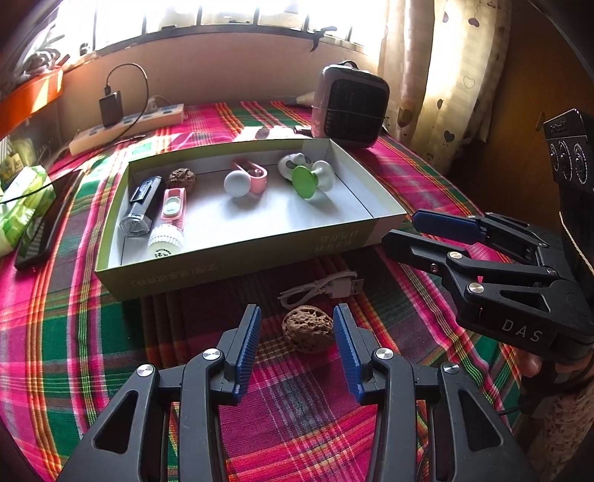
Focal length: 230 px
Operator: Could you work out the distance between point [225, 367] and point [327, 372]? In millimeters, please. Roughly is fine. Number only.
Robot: 75
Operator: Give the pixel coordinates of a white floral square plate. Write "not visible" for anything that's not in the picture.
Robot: not visible
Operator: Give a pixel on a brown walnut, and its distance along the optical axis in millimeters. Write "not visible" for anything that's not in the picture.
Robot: [307, 328], 120 mm
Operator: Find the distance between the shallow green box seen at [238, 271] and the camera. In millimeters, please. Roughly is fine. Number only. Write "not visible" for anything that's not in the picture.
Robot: 148
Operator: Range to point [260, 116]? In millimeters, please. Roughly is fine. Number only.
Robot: 394
